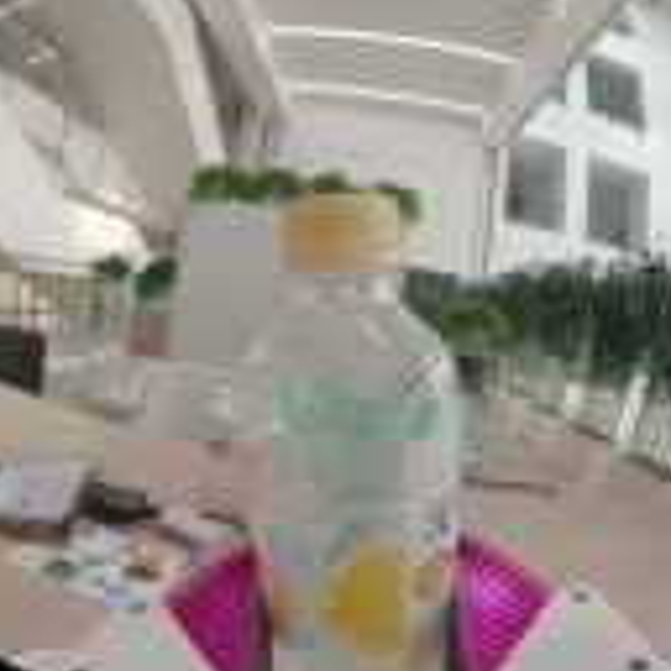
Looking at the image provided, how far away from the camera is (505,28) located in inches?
195.55

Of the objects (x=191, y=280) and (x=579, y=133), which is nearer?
(x=191, y=280)

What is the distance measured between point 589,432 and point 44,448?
3.793 m

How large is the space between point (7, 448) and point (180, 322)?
2.425 metres

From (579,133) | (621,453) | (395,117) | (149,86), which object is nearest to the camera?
(621,453)

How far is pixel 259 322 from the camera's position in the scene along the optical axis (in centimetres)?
306.3

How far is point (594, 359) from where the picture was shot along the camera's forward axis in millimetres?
3425

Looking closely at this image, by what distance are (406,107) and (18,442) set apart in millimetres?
8107

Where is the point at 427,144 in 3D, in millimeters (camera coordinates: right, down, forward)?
(1566, -3359, 7430)

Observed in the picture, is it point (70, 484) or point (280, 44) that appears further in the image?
point (280, 44)

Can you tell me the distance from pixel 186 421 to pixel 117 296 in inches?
103.48

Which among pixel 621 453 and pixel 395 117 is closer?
pixel 621 453

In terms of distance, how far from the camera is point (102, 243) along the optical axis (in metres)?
5.247

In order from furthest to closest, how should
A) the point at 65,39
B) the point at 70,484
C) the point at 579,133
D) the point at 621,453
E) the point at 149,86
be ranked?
the point at 579,133 → the point at 149,86 → the point at 65,39 → the point at 621,453 → the point at 70,484

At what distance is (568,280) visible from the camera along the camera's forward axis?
3920 mm

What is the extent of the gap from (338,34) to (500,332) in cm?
543.5

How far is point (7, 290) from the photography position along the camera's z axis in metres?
3.938

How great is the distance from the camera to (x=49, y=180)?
4044 millimetres

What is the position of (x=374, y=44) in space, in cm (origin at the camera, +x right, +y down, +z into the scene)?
(54.6, -447.8, 599.9)

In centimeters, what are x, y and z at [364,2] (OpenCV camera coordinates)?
(33.1, -459.3, 506.1)

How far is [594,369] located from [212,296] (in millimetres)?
3102

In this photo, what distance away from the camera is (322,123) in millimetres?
7649

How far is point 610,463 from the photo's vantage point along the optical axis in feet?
9.121
